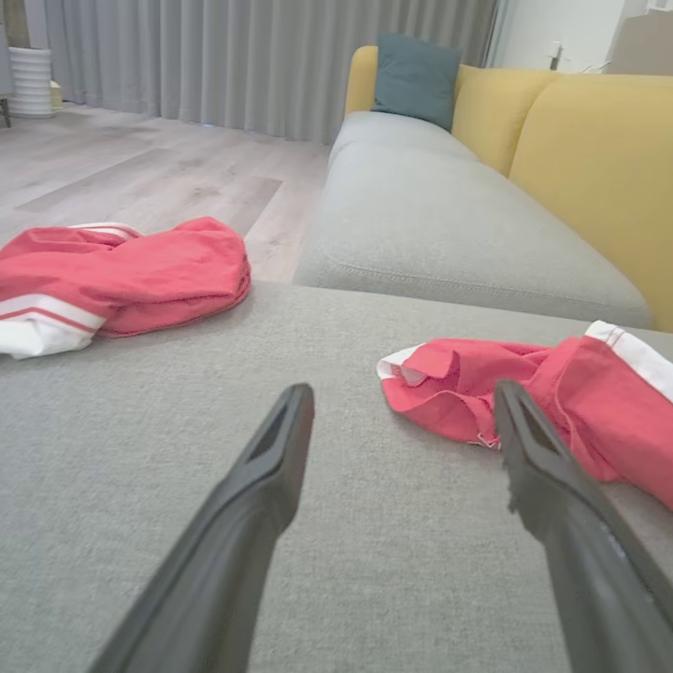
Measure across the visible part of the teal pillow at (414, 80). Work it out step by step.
Real span ~ 42.9 cm
Edge pixels: (377, 76), (454, 86)
Apparent span = sqrt((454 - 377)**2 + (86 - 76)**2) = 78 px
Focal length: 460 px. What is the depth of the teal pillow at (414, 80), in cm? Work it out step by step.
Distance from the camera = focal length * real span / apparent span = 460 * 42.9 / 78 = 253.0 cm
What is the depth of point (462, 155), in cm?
164.2
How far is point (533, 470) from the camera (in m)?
0.080
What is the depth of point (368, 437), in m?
0.277
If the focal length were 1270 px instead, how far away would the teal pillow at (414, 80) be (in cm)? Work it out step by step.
Distance from the camera = focal length * real span / apparent span = 1270 * 42.9 / 78 = 698.5 cm
